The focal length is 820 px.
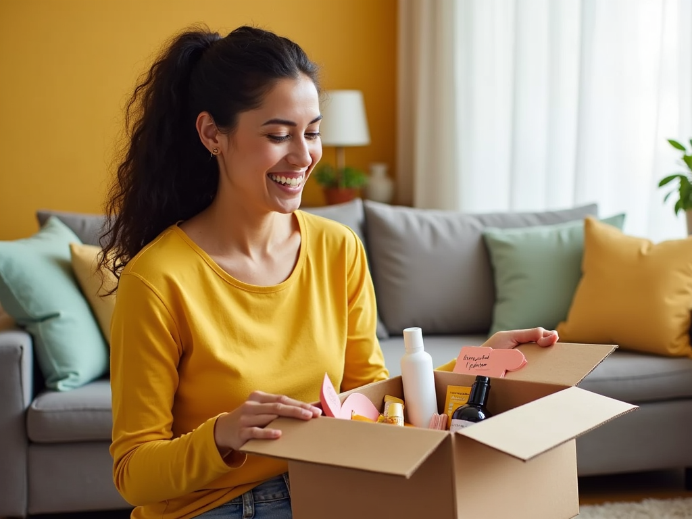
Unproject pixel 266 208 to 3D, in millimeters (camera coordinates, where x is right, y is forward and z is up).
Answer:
(-122, 1261, 79)

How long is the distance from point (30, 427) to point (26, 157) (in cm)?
228

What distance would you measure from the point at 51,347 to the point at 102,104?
2221mm

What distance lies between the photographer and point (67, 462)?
7.72 feet

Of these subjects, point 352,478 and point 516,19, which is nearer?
point 352,478

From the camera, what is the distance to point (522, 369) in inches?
41.8

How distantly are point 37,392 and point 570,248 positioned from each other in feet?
5.94

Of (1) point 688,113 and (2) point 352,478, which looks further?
(1) point 688,113

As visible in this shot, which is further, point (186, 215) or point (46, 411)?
point (46, 411)

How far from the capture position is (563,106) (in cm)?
346

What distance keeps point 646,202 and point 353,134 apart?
4.96ft

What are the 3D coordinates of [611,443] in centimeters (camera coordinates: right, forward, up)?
(82, 252, -57)

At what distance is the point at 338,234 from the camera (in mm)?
1414

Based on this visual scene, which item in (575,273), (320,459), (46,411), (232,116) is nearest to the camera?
(320,459)

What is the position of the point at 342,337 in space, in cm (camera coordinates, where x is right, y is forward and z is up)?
(-1, 136, -13)

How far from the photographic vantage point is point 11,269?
7.77ft

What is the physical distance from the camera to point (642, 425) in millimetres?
2521

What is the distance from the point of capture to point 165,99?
1.31 meters

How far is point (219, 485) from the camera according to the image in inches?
45.9

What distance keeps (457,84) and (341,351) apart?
285 centimetres

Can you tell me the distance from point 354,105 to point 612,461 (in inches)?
88.8

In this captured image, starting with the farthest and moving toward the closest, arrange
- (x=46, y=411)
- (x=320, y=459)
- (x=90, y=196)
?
(x=90, y=196) > (x=46, y=411) > (x=320, y=459)

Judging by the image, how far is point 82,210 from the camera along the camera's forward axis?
4.27m
